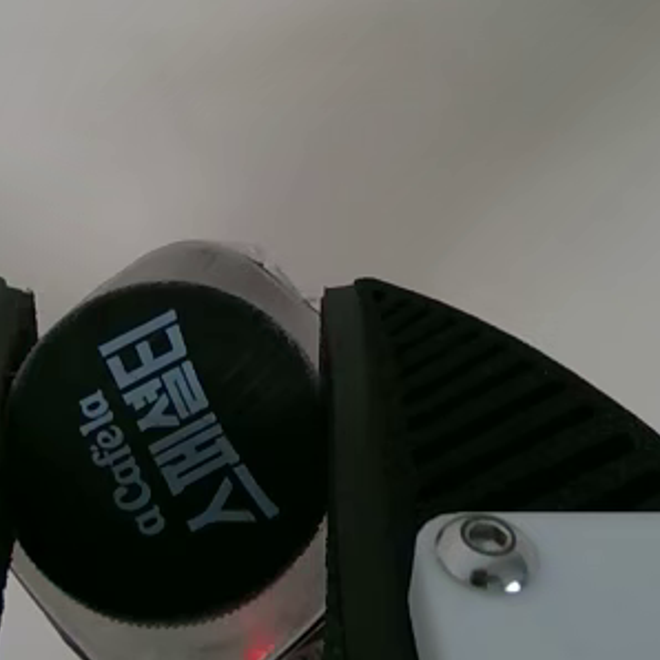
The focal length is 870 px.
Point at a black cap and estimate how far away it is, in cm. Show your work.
Location: (167, 441)
Opposite edges: (165, 282), (165, 623)
Size in the image = 623 - 282 = 341 px
Physical size ≈ 3.9 cm
Distance from the camera = focal length * physical size / size in the image = 870 * 3.9 / 341 = 10.0 cm
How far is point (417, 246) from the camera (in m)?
0.309
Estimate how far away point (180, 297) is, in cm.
10.2
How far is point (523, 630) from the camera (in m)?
0.062
